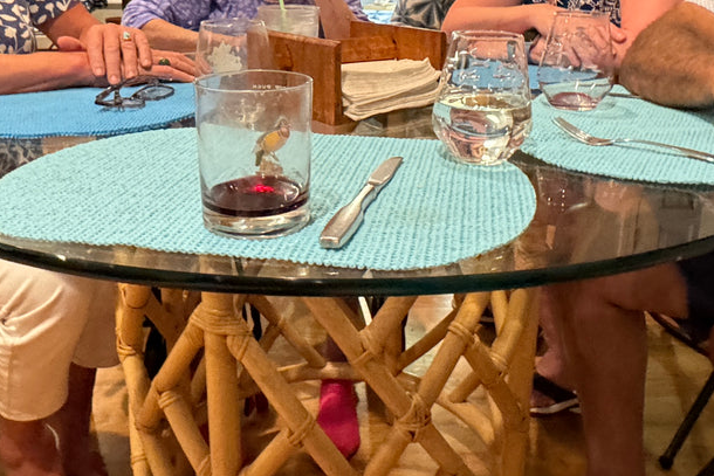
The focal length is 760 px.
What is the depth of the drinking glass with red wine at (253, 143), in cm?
67.2
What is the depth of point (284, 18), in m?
1.43
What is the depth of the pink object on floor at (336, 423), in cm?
150.5
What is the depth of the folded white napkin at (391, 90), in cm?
110.7
